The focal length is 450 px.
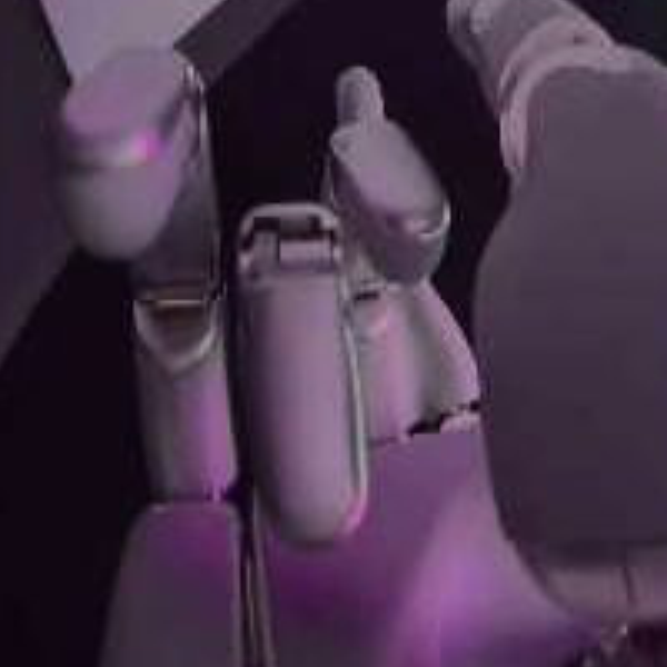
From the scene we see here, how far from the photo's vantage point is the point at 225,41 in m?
0.268

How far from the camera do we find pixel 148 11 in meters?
0.178

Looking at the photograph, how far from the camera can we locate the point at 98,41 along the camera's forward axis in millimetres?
166

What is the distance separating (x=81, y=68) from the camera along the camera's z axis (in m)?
0.167
